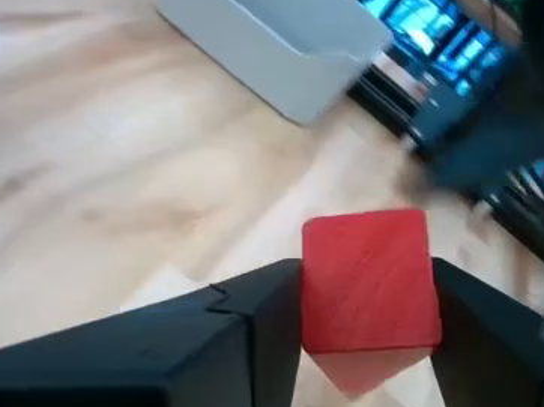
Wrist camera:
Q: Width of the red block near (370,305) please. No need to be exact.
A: Roughly 1 inch
